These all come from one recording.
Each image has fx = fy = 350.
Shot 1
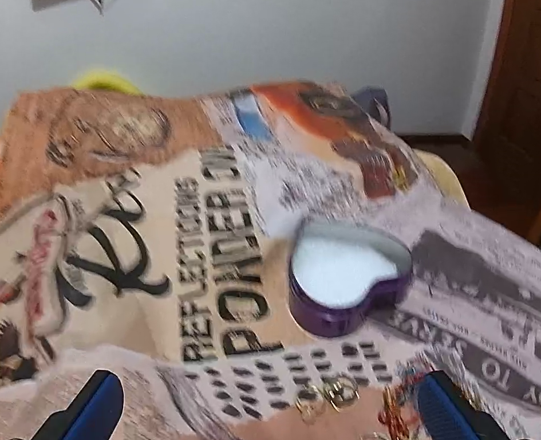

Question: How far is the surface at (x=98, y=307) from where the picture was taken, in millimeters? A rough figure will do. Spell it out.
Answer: two hundred twenty-nine millimetres

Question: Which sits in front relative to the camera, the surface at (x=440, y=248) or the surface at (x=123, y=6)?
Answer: the surface at (x=440, y=248)

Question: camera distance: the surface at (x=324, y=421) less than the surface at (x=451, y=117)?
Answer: yep

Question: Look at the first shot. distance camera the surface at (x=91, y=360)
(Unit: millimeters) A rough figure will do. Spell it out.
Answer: one hundred seventy-six millimetres

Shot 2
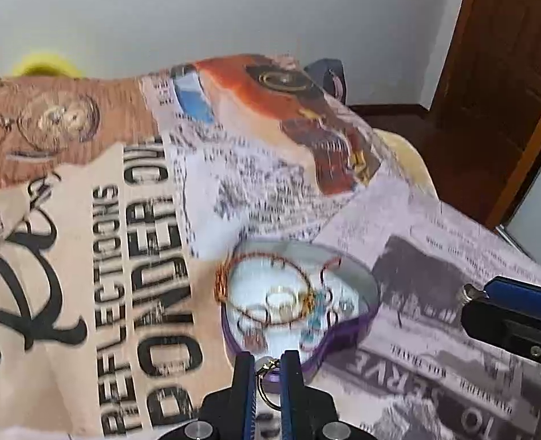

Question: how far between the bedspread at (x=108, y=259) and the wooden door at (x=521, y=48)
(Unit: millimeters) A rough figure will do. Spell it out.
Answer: one thousand nine hundred ninety-seven millimetres

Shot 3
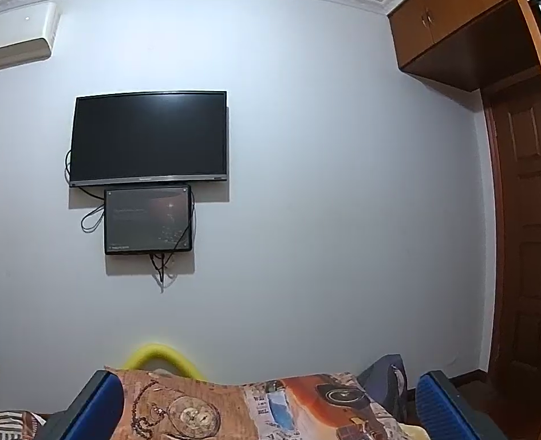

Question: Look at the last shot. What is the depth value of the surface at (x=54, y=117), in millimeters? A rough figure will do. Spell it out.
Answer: one thousand four hundred sixty-three millimetres

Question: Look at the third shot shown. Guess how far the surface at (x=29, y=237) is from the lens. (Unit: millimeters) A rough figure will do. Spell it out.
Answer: one thousand three hundred ninety-one millimetres

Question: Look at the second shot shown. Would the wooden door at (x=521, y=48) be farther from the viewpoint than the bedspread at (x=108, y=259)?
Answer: yep

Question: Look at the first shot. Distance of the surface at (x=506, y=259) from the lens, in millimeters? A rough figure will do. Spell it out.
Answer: two hundred ninety-eight millimetres

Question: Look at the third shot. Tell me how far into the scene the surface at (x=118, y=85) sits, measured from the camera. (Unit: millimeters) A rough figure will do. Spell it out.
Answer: one thousand five hundred fifty-eight millimetres

